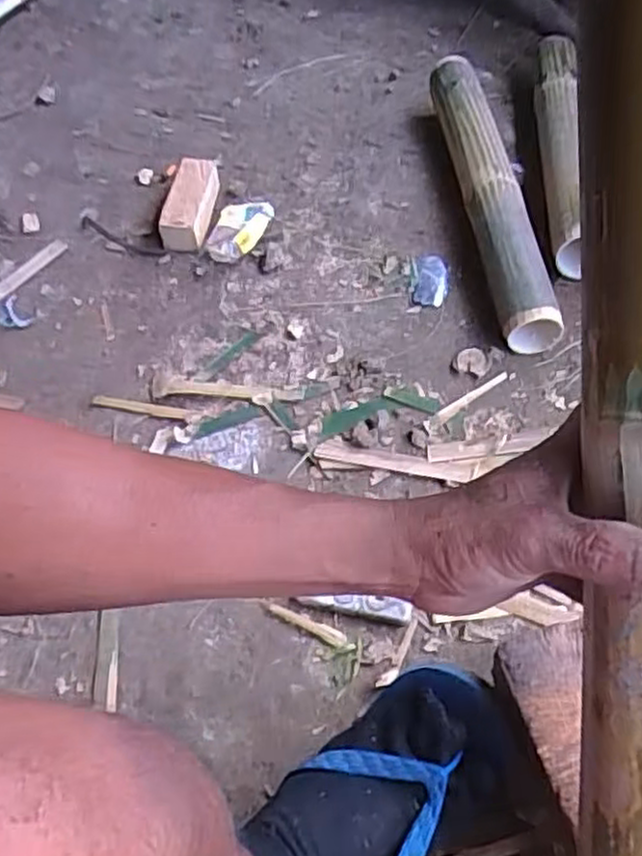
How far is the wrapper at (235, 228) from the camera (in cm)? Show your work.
Endpoints: (254, 202), (221, 263)
Real size: about 8.9 cm
Size in the image = sqrt((254 - 221)^2 + (263 - 202)^2) = 69 px
Focal length: about 740 px
Distance from the camera = focal length * real size / size in the image = 740 * 8.9 / 69 = 95.4 cm
